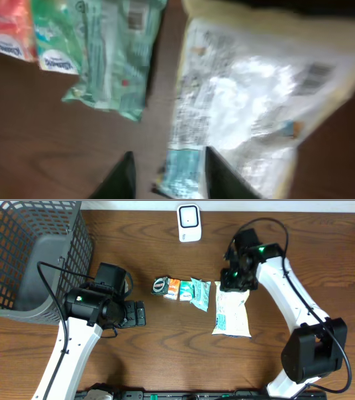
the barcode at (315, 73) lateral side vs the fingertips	right
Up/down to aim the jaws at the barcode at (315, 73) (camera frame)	up
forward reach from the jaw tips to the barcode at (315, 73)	2.5 inches
